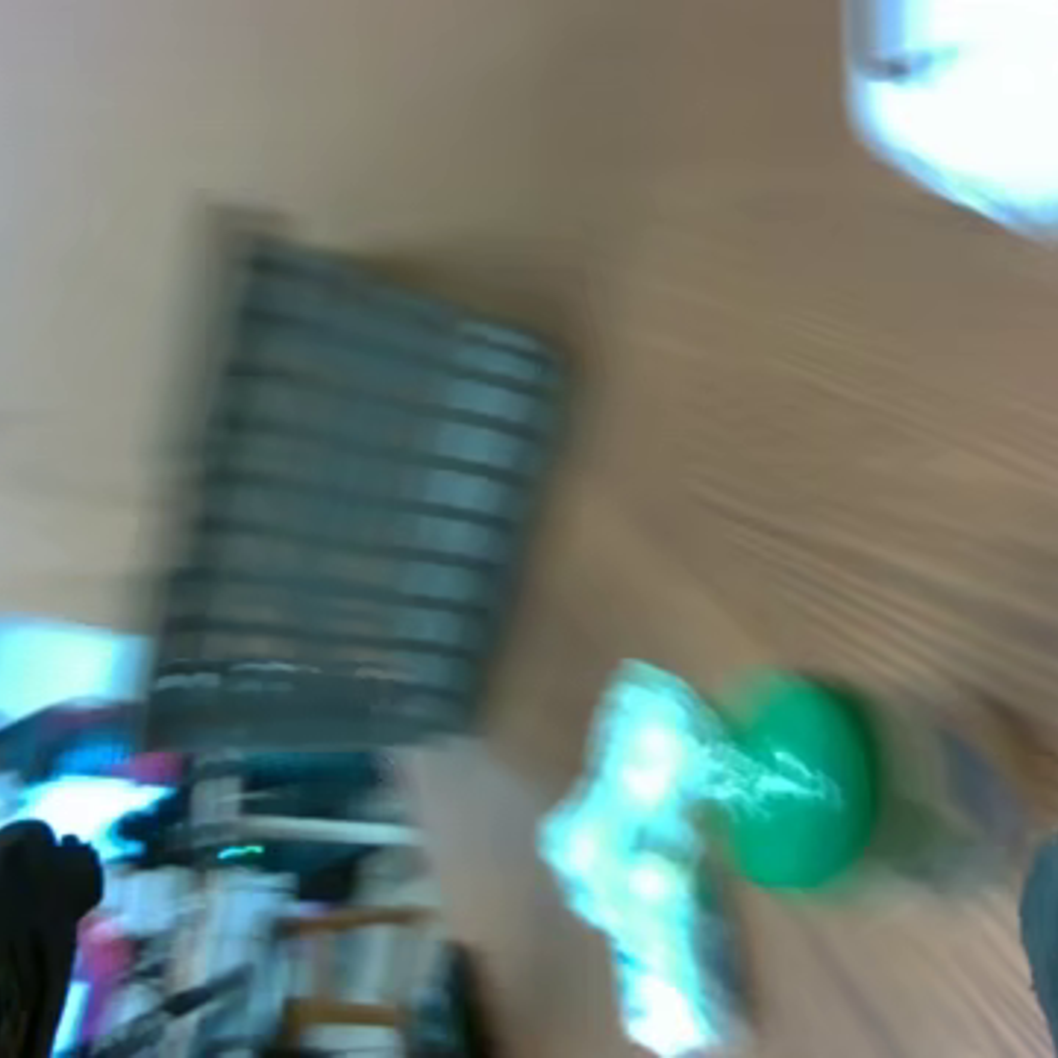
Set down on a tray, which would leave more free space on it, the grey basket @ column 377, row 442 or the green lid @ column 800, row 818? the green lid
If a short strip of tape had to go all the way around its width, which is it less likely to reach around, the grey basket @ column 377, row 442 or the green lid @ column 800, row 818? the grey basket
